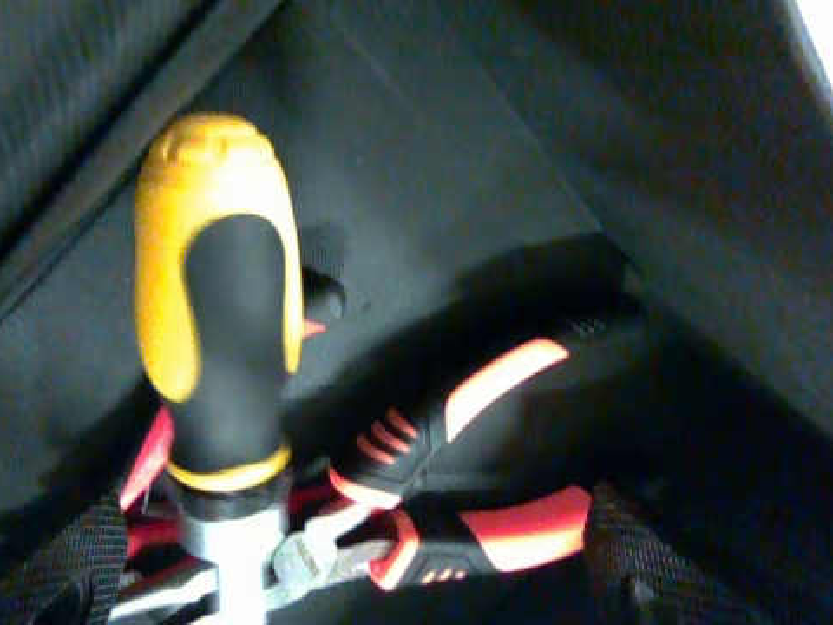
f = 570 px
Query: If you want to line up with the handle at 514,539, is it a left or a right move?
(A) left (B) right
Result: B
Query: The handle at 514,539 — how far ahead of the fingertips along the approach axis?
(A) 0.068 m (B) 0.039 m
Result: B
